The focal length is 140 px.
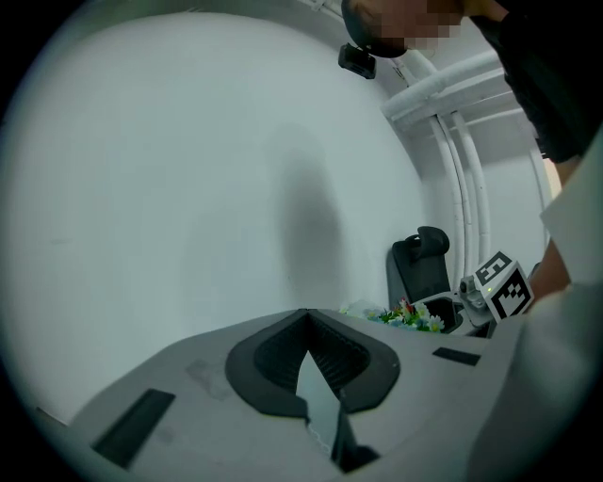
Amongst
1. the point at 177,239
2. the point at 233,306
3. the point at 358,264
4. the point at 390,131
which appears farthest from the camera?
the point at 390,131

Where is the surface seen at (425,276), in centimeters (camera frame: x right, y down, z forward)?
(65.7, 19.4, 61.1)

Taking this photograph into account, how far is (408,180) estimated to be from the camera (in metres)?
0.851

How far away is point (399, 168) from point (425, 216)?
527 millimetres

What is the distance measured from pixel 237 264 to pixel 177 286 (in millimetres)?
158

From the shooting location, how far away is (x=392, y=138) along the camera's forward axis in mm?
790

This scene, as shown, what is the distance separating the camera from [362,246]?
561mm

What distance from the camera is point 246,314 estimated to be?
0.337m

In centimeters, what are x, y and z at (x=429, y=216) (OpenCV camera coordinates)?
(116.8, -22.5, 104.9)

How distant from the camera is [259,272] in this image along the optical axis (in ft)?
1.191

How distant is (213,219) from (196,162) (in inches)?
6.30

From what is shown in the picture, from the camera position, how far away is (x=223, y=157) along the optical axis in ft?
1.050

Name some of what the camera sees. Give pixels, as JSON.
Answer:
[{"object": "flowers", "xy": [406, 319]}]

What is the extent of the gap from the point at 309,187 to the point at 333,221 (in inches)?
5.60

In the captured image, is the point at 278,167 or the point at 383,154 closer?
the point at 278,167

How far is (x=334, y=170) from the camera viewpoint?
0.502 metres

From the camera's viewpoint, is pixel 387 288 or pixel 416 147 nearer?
pixel 387 288

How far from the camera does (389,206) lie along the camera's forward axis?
26.92 inches
